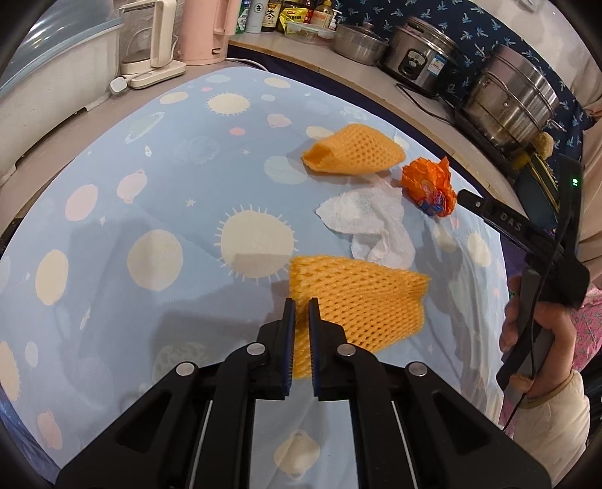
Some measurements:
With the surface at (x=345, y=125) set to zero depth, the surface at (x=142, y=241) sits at -17 cm.
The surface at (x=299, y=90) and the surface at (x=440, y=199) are 31 cm apart.
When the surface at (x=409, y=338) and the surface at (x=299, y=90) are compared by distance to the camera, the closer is the surface at (x=409, y=338).
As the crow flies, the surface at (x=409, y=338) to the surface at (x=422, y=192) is 18 cm.
